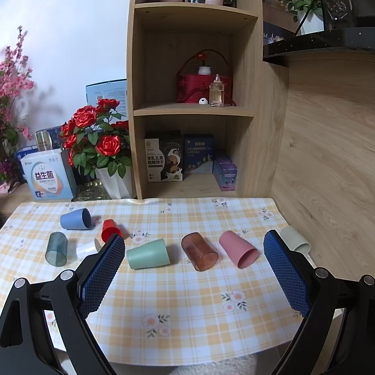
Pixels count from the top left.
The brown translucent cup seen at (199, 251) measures 0.06 metres across.
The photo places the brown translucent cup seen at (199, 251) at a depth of 0.46 metres.
